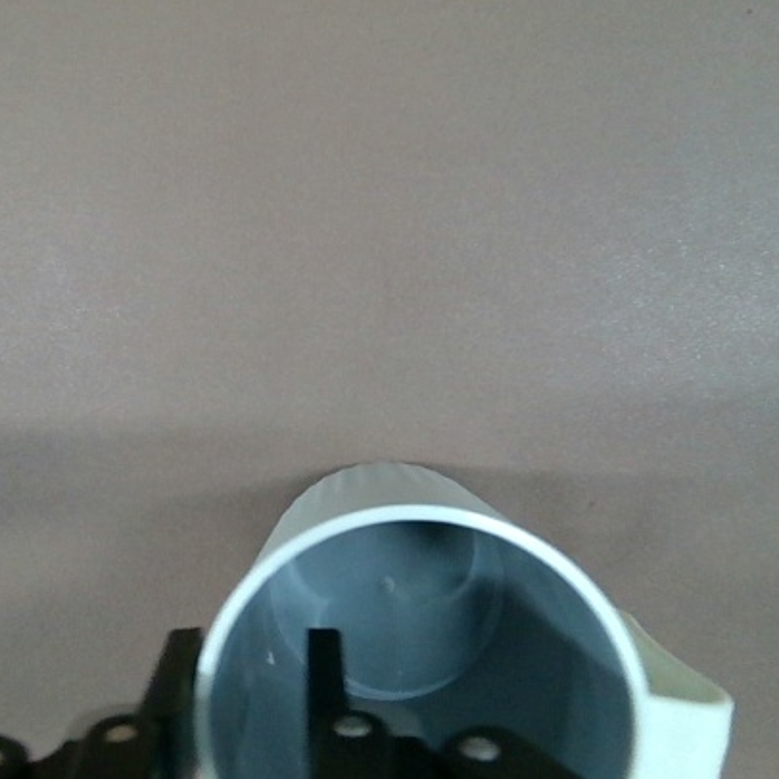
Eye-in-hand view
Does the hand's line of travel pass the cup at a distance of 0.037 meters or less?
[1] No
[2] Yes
1
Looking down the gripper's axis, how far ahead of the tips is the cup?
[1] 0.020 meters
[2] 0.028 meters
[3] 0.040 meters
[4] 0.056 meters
4
